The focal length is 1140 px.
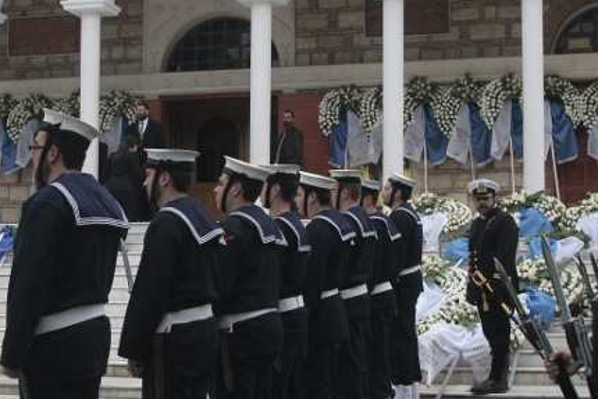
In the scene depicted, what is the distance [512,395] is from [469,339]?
2.45 ft

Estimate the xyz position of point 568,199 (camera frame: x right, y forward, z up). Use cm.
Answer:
(417, 1799, 0)

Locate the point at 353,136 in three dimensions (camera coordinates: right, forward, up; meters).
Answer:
(0.86, 18.05, 0.99)

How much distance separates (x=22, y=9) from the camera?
20.5 m

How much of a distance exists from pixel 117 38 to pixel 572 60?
7764mm

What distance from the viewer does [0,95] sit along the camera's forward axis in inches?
783

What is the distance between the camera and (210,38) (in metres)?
19.8

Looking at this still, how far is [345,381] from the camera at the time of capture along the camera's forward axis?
7642 millimetres

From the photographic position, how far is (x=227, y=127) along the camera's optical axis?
19.7 m

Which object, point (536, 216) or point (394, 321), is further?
point (536, 216)

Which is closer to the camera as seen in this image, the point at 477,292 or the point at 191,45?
the point at 477,292

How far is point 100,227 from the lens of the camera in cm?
486

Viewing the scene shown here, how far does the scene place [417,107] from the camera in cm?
1810

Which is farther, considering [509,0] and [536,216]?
[509,0]

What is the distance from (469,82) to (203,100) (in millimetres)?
4611

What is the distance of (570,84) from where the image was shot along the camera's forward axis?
1784cm

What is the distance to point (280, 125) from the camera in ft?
61.3

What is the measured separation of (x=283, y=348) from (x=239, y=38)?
1369cm

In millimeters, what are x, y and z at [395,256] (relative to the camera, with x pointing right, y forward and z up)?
(788, 9396, -466)

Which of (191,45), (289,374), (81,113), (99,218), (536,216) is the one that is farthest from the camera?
(191,45)

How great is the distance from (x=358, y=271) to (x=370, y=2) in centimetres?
1165

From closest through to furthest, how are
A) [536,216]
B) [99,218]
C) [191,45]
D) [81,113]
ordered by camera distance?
[99,218] < [536,216] < [81,113] < [191,45]

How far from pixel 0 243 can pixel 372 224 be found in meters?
7.78
